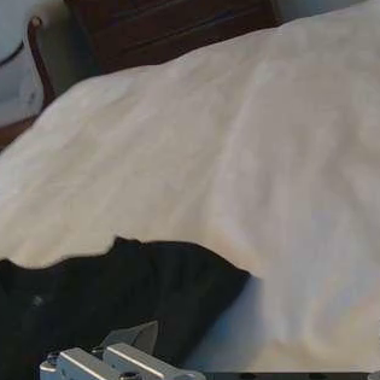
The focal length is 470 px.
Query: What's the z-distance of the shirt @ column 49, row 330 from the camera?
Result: Around 47 centimetres
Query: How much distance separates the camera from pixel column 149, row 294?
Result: Around 47 centimetres
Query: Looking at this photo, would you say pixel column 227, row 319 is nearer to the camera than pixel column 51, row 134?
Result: Yes
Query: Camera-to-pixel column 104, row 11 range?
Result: Around 294 centimetres
